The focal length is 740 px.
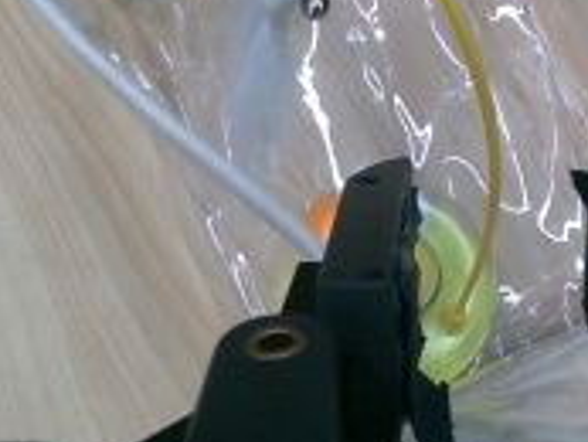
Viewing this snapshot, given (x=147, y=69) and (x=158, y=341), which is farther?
(x=147, y=69)

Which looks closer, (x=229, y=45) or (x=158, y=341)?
(x=158, y=341)

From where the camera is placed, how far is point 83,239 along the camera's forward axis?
0.339m

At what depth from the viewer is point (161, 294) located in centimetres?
33.5

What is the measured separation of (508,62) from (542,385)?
0.537ft

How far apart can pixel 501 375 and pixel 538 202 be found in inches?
3.48

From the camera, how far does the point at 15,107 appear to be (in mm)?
351

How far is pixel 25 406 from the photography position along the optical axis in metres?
0.323

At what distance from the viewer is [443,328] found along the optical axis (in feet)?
1.039

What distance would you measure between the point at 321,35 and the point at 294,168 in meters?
0.070

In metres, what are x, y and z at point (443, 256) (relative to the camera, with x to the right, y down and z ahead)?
(0.068, 0.016, 0.330)

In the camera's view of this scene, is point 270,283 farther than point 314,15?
No

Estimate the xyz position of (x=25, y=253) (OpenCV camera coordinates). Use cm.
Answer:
(-10.9, 1.2, 33.7)

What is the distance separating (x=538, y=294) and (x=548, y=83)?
0.112 metres

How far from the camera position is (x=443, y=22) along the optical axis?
37.3cm

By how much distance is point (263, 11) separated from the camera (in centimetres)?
36.8

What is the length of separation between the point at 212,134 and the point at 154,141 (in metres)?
0.025

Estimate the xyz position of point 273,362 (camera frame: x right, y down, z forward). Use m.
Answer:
(-0.001, 0.013, 0.069)

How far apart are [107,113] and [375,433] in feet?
0.978

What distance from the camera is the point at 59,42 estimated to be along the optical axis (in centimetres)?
35.9

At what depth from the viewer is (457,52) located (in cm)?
36.9
